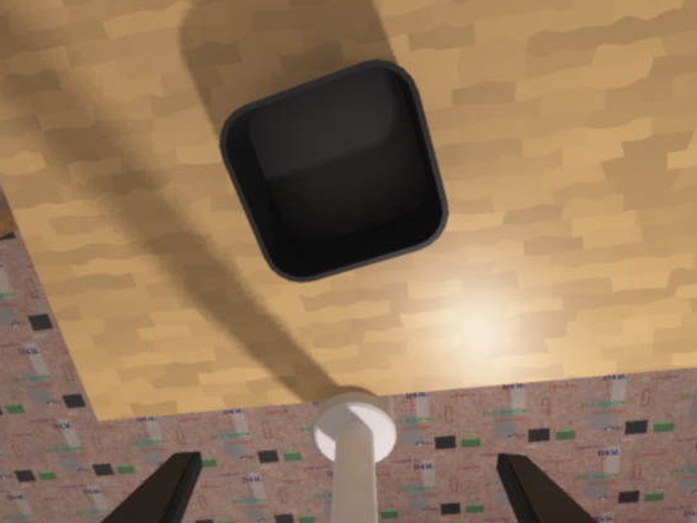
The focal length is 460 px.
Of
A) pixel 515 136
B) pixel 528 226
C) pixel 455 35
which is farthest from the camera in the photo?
pixel 528 226

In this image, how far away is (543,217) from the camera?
0.433 metres

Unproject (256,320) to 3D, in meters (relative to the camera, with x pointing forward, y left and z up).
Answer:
(0.481, 0.096, -0.061)

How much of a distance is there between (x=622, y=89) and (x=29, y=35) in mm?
500

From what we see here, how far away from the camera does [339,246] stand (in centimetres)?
41.3

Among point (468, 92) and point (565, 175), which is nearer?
point (468, 92)

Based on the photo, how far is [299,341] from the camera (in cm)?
49.0

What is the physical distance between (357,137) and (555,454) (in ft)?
4.990

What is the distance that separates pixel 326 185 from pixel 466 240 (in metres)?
0.143

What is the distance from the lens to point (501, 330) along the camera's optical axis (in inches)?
18.88

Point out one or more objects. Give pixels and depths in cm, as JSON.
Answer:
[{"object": "bin", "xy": [337, 171], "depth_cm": 41.7}]

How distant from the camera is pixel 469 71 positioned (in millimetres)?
386

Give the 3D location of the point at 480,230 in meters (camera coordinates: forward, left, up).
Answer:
(0.439, -0.124, 0.029)

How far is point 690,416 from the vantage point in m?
1.480

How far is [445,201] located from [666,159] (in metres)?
0.221

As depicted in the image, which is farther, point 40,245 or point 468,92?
point 40,245

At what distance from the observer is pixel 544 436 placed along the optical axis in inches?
59.97

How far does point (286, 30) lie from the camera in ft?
1.234
